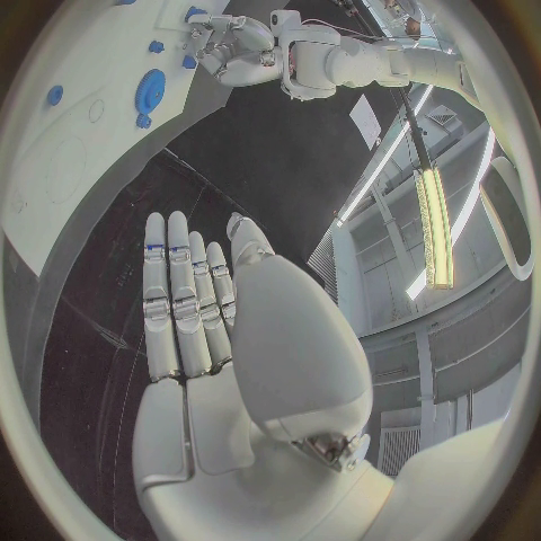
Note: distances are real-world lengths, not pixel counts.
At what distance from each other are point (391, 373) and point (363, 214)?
232.0cm

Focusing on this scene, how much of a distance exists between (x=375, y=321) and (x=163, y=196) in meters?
2.857

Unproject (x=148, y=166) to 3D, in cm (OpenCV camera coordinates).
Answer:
(-65.6, -46.3, 62.0)

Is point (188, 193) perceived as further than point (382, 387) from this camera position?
No

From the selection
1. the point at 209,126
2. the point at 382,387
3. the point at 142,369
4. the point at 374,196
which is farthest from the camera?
the point at 374,196

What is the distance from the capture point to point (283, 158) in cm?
86.0

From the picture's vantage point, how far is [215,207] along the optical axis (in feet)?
2.764

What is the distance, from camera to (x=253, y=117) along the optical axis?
28.49 inches

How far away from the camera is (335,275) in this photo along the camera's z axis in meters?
1.753

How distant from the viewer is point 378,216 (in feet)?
7.734

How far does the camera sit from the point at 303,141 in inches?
32.55

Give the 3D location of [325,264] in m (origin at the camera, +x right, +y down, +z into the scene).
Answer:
(0.680, -0.050, 1.662)

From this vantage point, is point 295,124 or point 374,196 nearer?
point 295,124

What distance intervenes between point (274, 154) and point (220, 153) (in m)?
0.332

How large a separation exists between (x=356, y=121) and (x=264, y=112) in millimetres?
673

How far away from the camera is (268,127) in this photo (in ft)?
2.508

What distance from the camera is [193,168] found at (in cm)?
79.5

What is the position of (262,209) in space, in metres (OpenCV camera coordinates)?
(-0.025, -0.325, 0.983)

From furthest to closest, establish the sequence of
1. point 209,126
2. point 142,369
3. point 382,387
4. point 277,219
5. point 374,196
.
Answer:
point 374,196
point 382,387
point 277,219
point 209,126
point 142,369

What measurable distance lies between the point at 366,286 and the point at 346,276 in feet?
2.520

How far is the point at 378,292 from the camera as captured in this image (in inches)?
84.31

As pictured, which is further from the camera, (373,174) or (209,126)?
(373,174)

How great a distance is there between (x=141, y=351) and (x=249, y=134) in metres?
1.064
